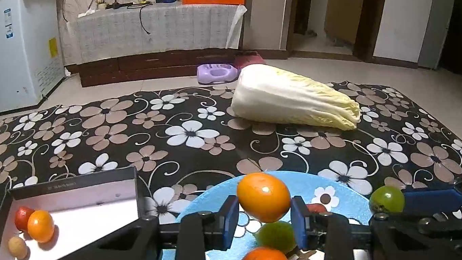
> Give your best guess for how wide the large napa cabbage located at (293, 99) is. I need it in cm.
7.4 centimeters
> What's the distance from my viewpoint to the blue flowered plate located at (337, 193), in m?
0.248 meters
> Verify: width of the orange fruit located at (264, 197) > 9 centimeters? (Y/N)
N
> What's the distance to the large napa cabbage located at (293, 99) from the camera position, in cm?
35.9 centimeters
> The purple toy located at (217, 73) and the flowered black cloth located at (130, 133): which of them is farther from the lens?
the purple toy
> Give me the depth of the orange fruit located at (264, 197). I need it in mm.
151 millimeters
